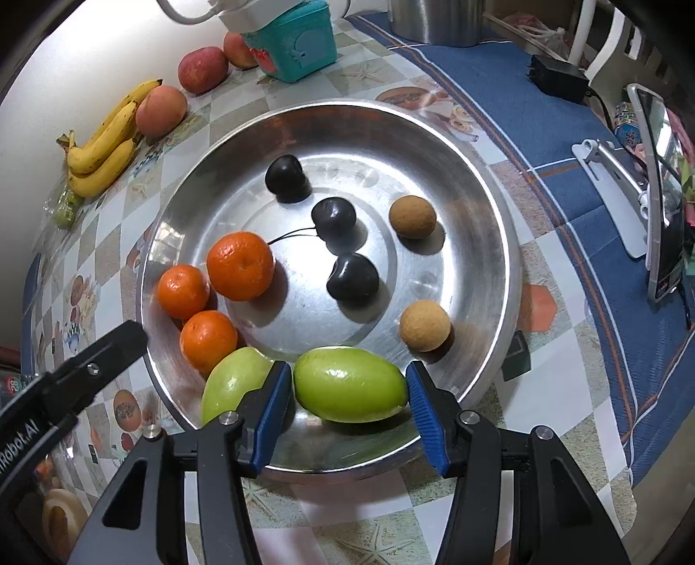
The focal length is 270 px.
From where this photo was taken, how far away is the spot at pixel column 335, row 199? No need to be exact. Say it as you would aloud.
six inches
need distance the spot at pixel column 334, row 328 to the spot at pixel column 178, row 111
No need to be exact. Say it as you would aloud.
thirteen inches
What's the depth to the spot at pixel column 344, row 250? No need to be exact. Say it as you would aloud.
six inches
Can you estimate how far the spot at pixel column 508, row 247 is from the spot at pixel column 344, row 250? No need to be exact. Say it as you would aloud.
four inches
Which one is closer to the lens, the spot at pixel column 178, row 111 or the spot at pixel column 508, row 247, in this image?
the spot at pixel column 508, row 247
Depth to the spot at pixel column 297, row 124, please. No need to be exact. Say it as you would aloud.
six inches
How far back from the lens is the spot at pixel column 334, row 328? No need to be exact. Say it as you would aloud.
six inches
